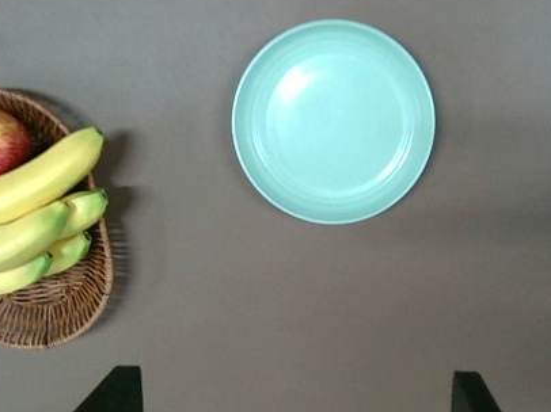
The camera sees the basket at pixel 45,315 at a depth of 23 inches.
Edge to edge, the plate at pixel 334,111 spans 8 inches.
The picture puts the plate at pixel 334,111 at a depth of 21 inches.
